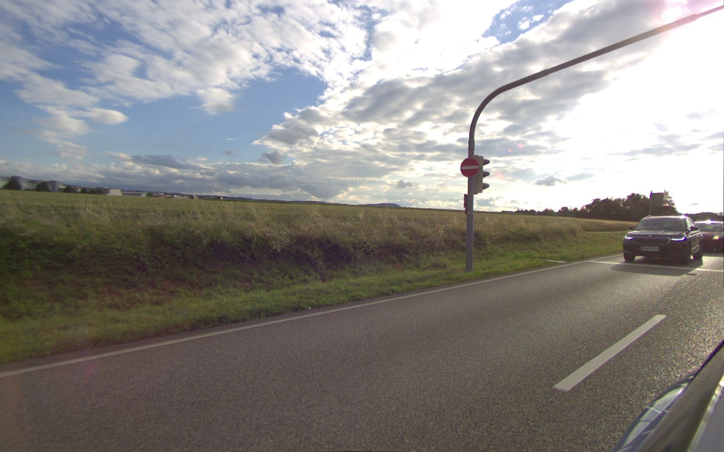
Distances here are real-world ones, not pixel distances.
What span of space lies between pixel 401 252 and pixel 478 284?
5.32m

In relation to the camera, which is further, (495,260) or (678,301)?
(495,260)

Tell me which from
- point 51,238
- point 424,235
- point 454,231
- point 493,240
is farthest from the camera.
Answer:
point 493,240

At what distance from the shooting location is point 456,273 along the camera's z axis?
1013 cm

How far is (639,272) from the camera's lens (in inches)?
415

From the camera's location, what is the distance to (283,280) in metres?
9.60

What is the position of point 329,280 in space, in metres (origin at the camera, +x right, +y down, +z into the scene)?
(-0.80, 1.60, 10.57)

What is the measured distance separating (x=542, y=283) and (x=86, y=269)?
398 inches

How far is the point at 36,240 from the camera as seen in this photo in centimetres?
765

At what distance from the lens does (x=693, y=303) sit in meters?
6.56

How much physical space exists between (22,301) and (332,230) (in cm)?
742

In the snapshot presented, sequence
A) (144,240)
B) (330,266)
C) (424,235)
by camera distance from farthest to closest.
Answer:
(424,235) > (330,266) > (144,240)

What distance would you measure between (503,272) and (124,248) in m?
9.66

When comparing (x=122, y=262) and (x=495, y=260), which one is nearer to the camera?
(x=122, y=262)

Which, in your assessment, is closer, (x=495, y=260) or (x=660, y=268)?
(x=660, y=268)

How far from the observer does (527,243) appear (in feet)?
65.3

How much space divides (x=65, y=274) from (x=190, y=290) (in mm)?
2368

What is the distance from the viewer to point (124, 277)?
816 centimetres

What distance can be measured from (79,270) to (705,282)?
1404 cm

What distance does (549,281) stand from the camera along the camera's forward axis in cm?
900

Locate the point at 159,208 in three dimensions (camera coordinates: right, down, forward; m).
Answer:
(-8.54, -0.55, 16.16)

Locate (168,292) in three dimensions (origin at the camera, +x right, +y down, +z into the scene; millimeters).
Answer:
(-4168, 1495, 8272)

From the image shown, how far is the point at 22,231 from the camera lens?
25.2ft
